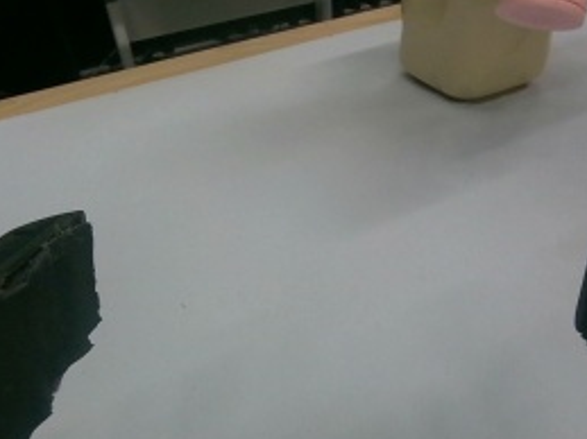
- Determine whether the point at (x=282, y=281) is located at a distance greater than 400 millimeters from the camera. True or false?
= False
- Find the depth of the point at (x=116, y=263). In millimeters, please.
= 235
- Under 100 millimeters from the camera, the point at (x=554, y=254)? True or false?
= False
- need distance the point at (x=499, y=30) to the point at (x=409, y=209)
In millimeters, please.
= 139
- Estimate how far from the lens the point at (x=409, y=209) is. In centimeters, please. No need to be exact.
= 25
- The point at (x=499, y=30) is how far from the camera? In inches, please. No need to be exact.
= 12
